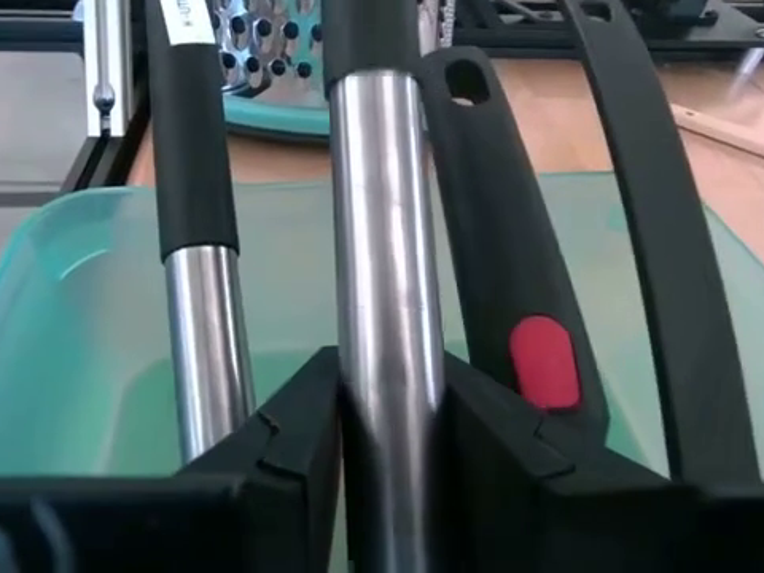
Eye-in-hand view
Q1. In the image, which direction should the red button at (546,363) be nudged to increase its distance from the black-and-silver handle at (198,239), right or left?
A1. right

Q2. Which has less clearance from the photo's bottom edge, the perforated grater or the silver handle at (389,374)?
A2. the silver handle

Q3. Sorting by position in the frame with the highest in the image listed first, which of the red button at (546,363) or the black-and-silver handle at (198,239) comes first?
A3. the black-and-silver handle

Q4. If this photo were mirrored by mistake, on which side of the perforated grater would the red button at (546,363) appear, right or left?
A4. left

Q5. With a horizontal ruler's zero at the left edge of the photo, which has the smaller reading, the silver handle at (389,374) or the perforated grater?
A5. the perforated grater

Q6. With y growing downward, would a filter keeping objects whose y is greater than the y of the silver handle at (389,374) keep the perforated grater?
A6. no

